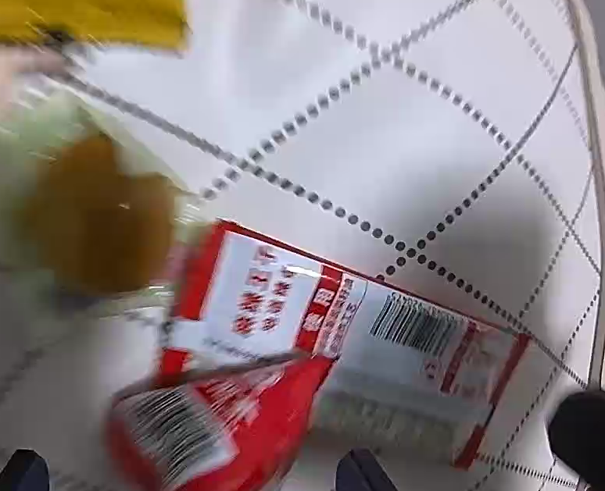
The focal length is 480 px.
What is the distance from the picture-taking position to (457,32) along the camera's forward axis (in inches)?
6.63

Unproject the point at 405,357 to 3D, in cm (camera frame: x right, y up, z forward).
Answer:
(3.9, -3.9, 17.2)

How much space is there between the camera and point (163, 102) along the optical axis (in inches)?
5.00

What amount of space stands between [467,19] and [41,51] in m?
0.15

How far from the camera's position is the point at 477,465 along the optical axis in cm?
20.6

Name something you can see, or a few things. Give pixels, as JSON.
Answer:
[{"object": "small red packet", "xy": [215, 442]}]

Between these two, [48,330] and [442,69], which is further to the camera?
[442,69]

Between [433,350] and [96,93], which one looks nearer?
[96,93]

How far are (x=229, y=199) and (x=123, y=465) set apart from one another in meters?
0.09

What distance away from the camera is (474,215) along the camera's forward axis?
0.588 feet

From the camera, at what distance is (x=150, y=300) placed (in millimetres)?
129

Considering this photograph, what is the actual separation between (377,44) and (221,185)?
2.91 inches

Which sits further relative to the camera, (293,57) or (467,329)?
(467,329)

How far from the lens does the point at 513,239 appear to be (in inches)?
7.56

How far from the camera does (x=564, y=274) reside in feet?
0.71

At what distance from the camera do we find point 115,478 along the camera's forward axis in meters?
0.13

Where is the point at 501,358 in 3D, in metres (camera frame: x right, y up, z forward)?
(0.091, -0.046, 0.200)

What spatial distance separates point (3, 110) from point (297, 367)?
11.3 centimetres
